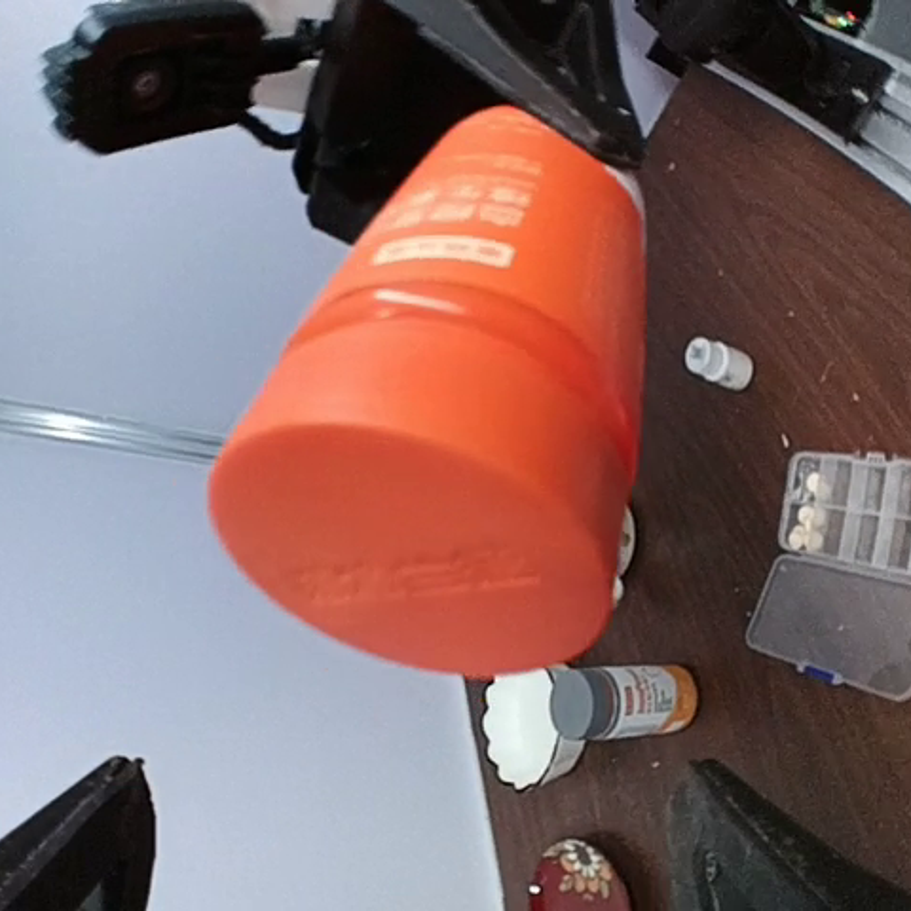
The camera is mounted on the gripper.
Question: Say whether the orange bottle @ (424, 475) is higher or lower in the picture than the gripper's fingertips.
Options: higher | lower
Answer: higher

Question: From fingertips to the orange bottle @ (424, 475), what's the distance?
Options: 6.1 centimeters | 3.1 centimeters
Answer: 6.1 centimeters

